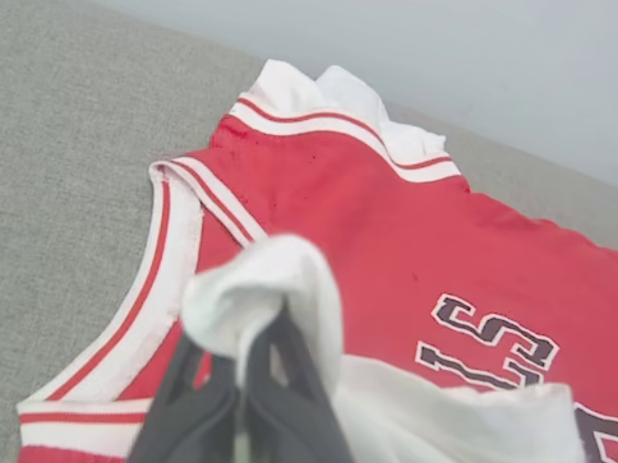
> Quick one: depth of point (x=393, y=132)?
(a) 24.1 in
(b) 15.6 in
(b) 15.6 in
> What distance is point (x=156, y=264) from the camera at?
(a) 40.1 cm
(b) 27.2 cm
(b) 27.2 cm
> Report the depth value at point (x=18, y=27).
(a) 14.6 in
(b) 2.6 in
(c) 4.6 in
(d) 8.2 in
(a) 14.6 in
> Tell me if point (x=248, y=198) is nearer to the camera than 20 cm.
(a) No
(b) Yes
(a) No
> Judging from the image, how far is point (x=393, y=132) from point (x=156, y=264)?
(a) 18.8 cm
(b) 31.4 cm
(a) 18.8 cm
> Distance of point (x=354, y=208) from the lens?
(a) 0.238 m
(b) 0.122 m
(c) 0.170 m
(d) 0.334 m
(d) 0.334 m
